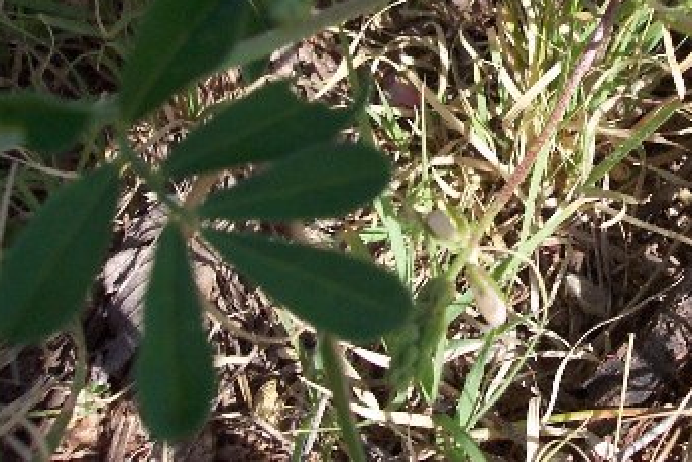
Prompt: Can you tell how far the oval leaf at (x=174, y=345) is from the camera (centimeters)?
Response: The oval leaf at (x=174, y=345) sits about 18.4 centimeters away.

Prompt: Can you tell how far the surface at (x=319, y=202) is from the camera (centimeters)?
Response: The surface at (x=319, y=202) sits about 18.8 centimeters away.

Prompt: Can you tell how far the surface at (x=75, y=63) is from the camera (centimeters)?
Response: The surface at (x=75, y=63) sits about 27.2 centimeters away.

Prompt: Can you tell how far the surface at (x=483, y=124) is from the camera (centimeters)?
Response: The surface at (x=483, y=124) sits about 27.6 centimeters away.

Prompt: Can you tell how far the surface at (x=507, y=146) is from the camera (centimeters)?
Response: The surface at (x=507, y=146) sits about 27.5 centimeters away.

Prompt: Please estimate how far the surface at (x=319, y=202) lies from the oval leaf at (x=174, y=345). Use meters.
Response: I'd say 0.018 meters.

